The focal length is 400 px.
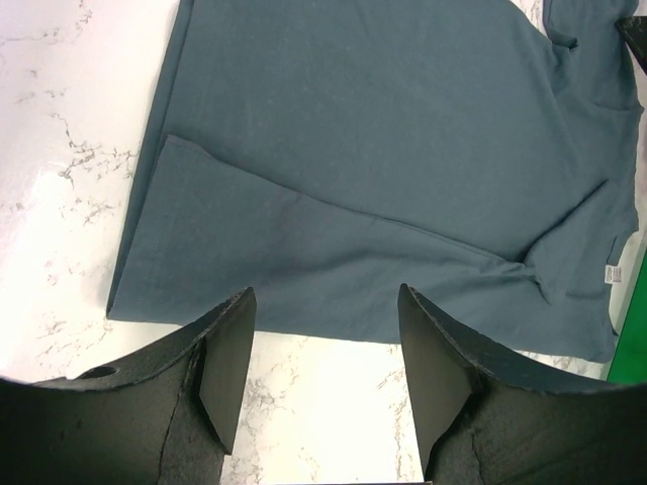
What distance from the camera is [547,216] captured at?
48.0 cm

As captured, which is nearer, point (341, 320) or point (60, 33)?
point (60, 33)

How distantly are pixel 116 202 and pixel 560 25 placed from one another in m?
0.51

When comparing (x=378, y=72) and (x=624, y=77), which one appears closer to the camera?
(x=378, y=72)

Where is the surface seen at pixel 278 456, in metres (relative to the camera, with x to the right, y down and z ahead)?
(-0.043, 0.179, 0.333)

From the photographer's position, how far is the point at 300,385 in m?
0.34

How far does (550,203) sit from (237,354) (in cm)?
47.6

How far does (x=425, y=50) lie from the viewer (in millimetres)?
361

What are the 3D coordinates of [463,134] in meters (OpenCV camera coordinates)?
(0.135, -0.109, 0.395)

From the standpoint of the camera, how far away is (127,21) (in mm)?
245

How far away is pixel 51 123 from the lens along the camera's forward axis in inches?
9.11

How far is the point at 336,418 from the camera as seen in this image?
35.7 centimetres

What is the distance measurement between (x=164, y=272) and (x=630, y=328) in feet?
2.21

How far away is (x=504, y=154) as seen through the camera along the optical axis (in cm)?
42.9

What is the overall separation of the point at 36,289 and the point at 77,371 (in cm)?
5.8

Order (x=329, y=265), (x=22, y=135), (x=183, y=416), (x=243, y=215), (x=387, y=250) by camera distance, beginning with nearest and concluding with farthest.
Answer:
1. (x=183, y=416)
2. (x=22, y=135)
3. (x=243, y=215)
4. (x=329, y=265)
5. (x=387, y=250)

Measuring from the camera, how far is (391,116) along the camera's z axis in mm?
350
